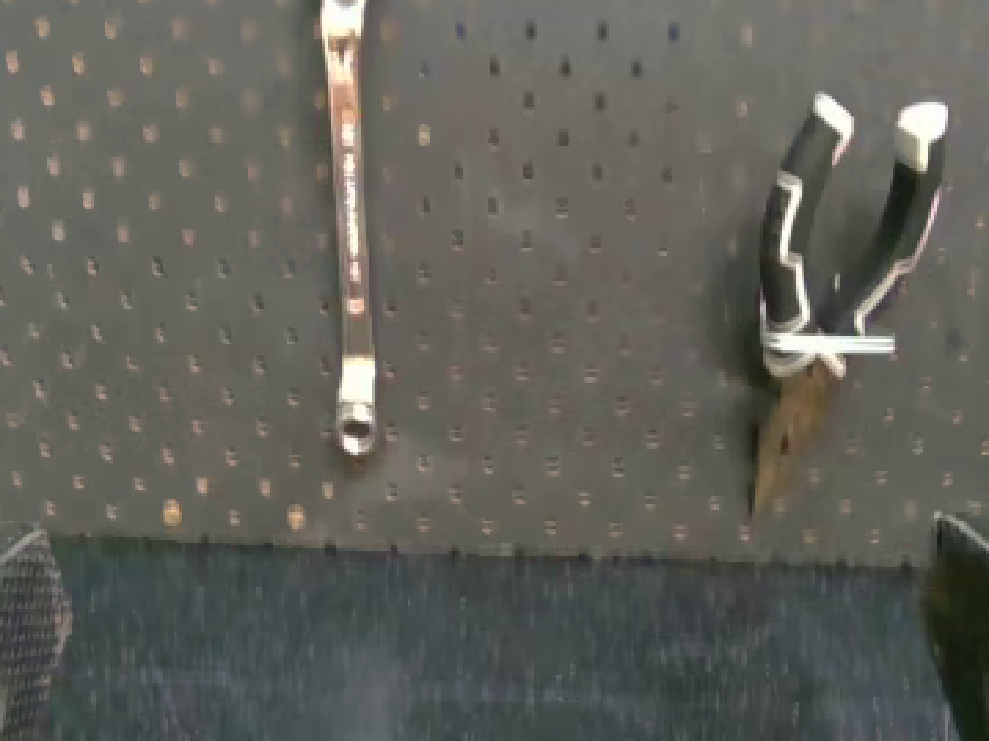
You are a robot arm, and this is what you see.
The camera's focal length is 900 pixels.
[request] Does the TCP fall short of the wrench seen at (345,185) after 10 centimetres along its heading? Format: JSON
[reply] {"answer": true}
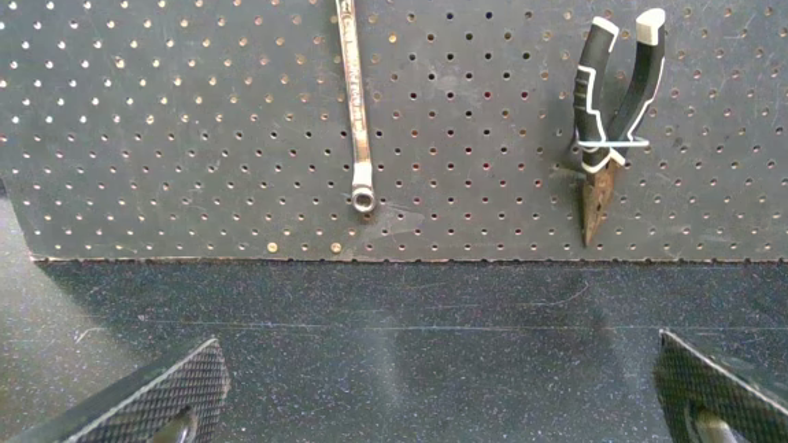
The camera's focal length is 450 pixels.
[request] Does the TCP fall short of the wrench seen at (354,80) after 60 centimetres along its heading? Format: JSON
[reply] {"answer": false}
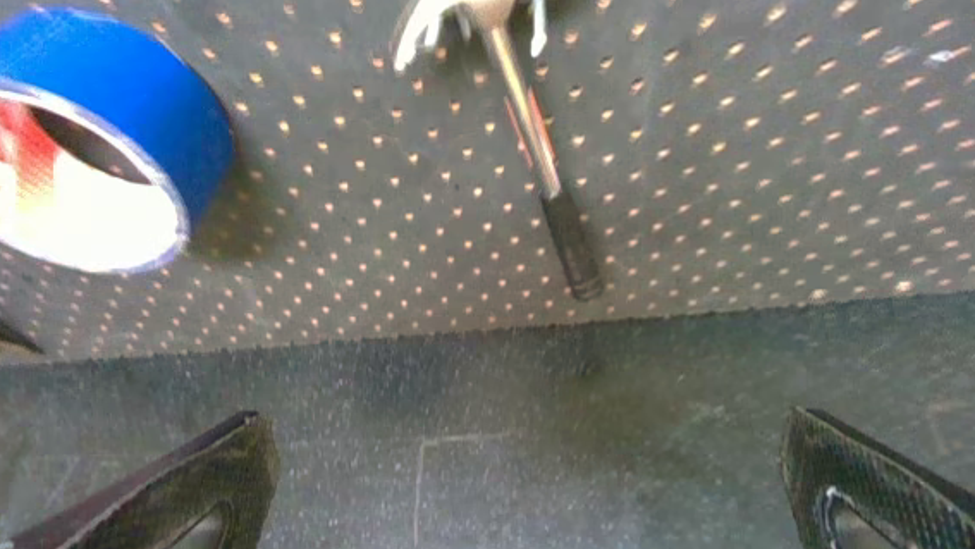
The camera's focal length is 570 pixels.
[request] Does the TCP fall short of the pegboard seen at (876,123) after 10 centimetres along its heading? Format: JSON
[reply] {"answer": true}
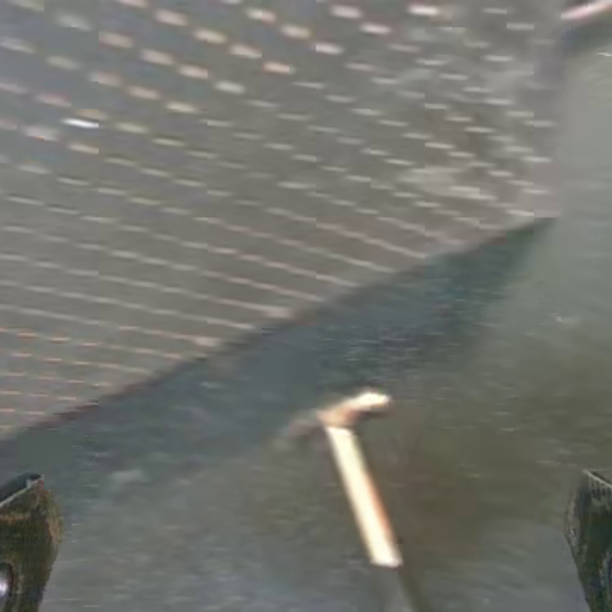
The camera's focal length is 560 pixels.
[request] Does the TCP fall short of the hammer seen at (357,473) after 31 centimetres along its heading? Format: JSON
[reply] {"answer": false}
